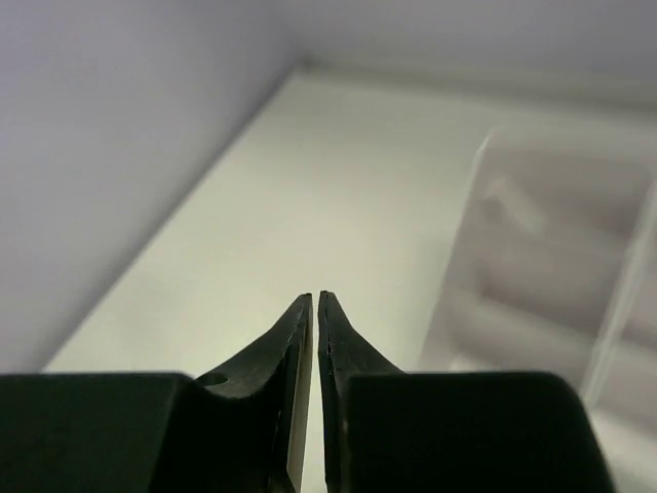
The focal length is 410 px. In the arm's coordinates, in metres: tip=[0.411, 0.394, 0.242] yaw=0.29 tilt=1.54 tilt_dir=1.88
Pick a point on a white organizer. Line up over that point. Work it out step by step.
White organizer: pixel (550, 279)
Going straight down, the gripper lands at: (439, 432)
Gap right in the image: about 0.099 m
Gap up in the image: about 0.071 m
Image right, in the arm's axes = (cos(yaw), sin(yaw)) = (cos(0.29), sin(0.29)) = (0.958, 0.286)
Image up, in the arm's axes = (-sin(yaw), cos(yaw)) = (-0.286, 0.958)
Move = gap right * image right + gap up * image up = 0.099 * (0.958, 0.286) + 0.071 * (-0.286, 0.958) = (0.075, 0.096) m
New position = tip + move = (0.411, 0.394) + (0.075, 0.096) = (0.486, 0.490) m
Distance to move = sqrt(0.075^2 + 0.096^2) = 0.122 m
Lined up before moving (within 0.02 m)? 0.122 >= 0.02, so no
